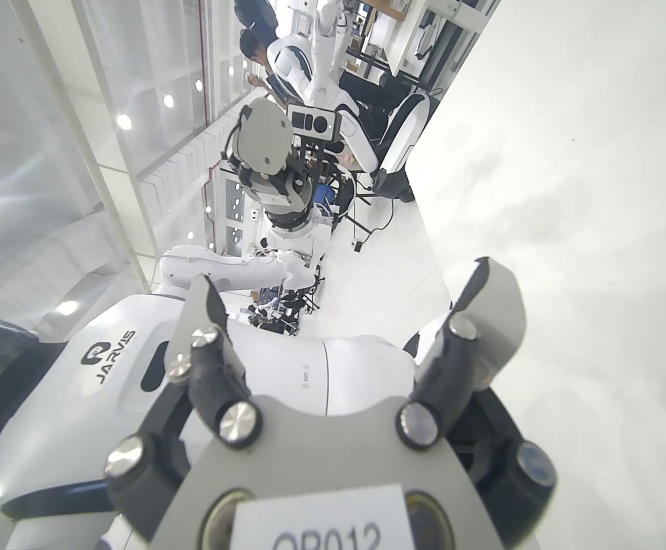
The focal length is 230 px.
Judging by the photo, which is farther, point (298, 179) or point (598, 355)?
point (298, 179)

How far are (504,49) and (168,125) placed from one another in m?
5.384

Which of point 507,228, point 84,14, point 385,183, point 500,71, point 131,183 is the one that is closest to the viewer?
point 507,228

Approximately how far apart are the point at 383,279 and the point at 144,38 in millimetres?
4451

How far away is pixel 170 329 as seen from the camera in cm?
35.9

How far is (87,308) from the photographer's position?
370.7 cm

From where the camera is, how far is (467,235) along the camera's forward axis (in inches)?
12.72

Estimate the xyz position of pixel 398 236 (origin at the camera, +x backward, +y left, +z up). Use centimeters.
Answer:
(-188.6, -38.3, 16.8)

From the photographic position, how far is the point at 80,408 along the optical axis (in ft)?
0.876

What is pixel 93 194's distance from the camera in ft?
11.371

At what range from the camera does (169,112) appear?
12.925 ft

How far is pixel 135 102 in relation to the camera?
129.85 inches

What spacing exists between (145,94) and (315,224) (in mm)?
4863

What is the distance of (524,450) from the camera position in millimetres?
63

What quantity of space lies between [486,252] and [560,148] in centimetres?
12.1

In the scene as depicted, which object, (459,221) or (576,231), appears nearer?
(576,231)

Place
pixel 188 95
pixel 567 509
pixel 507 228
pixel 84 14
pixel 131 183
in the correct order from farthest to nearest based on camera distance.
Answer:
pixel 188 95, pixel 131 183, pixel 84 14, pixel 507 228, pixel 567 509

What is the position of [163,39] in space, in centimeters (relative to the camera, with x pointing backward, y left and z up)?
(-331.3, 269.4, 313.0)

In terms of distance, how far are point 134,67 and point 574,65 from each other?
15.871 ft

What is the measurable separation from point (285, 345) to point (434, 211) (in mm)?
368

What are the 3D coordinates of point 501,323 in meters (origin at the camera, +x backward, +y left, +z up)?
(-0.079, -0.051, -0.022)

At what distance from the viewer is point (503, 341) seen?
77 mm

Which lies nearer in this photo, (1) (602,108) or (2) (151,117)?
(1) (602,108)
